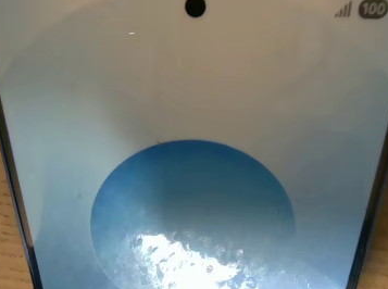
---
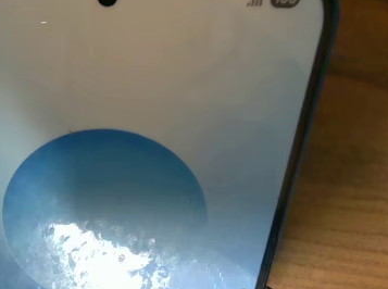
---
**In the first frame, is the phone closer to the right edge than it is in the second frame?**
Yes.

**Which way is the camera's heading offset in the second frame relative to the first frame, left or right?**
Right.

